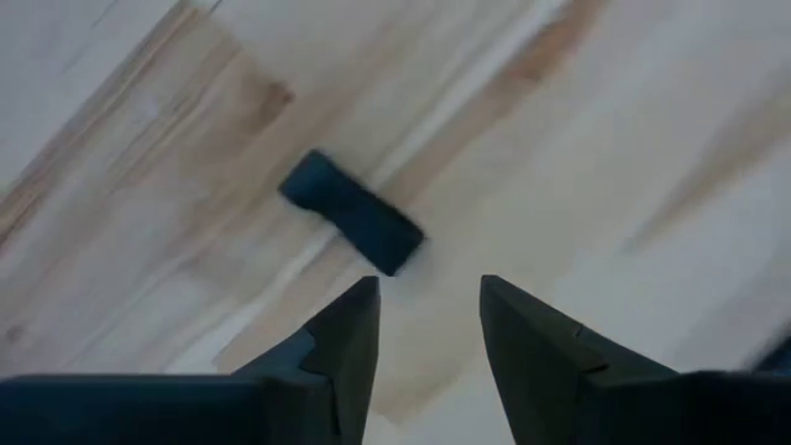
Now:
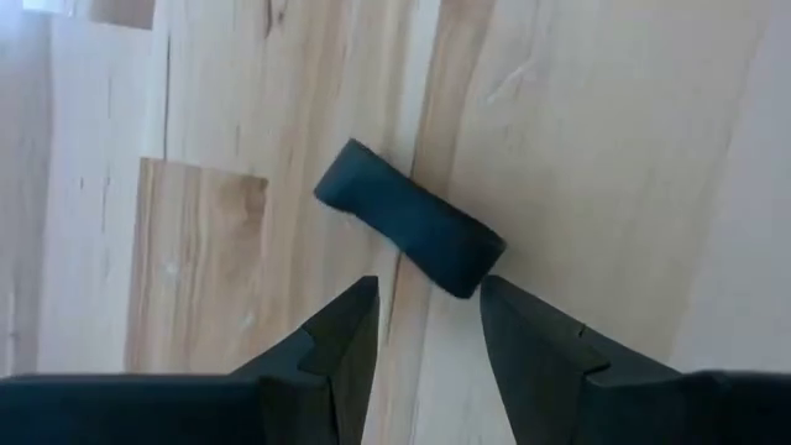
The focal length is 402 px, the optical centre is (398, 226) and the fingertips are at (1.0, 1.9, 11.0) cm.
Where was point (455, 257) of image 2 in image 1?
[387, 245]
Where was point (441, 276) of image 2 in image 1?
[373, 255]
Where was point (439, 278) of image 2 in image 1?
[370, 256]
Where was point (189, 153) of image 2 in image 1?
[238, 28]
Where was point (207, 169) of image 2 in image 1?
[246, 53]
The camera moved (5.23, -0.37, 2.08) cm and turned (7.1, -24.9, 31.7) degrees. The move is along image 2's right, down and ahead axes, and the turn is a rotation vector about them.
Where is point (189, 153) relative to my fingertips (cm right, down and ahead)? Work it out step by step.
Same point in image 1: (238, 28)
Lens distortion: small
With the camera's turn undone = (238, 28) rotated by (-7.1, 24.9, -31.7) degrees = (360, 155)
Shift in x = 360 - 189 = 171 px
Pixels from centre = 360 - 398 = -38 px
Depth = (focal length × move right - pixels from centre × move ahead) / shift = (402 × 5.23 - (-38) × 2.08) / 171 = (2102.46 - (-79.04)) / 171 = 2181.5 / 171 = 12.8 cm
Right of the camera = (x - centre x) × depth / focal length = (189 - 398) × 12.8 / 402 = -6.7 cm
Down from the camera = (y - centre y) × depth / focal length = (153 - 226) × 12.8 / 402 = -2.3 cm
Offset = (right, down, depth) - fingertips = (-6.7, -2.3, 12.8) - (1.0, 1.9, 11.0) = (-7.7, -4.2, 1.8) cm
Between the fingers? no
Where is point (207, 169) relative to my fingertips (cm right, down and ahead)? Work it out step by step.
Same point in image 1: (246, 53)
Lens distortion: small
With the camera's turn undone = (246, 53) rotated by (-7.1, 24.9, -31.7) degrees = (375, 168)
Shift in x = 375 - 207 = 168 px
Pixels from centre = 375 - 398 = -23 px
Depth = (focal length × move right - pixels from centre × move ahead) / shift = (402 × 5.23 - (-23) × 2.08) / 168 = (2102.46 - (-47.84)) / 168 = 2150.3 / 168 = 12.8 cm
Right of the camera = (x - centre x) × depth / focal length = (207 - 398) × 12.8 / 402 = -6.1 cm
Down from the camera = (y - centre y) × depth / focal length = (169 - 226) × 12.8 / 402 = -1.8 cm
Offset = (right, down, depth) - fingertips = (-6.1, -1.8, 12.8) - (1.0, 1.9, 11.0) = (-7.1, -3.7, 1.8) cm
Between the fingers? no
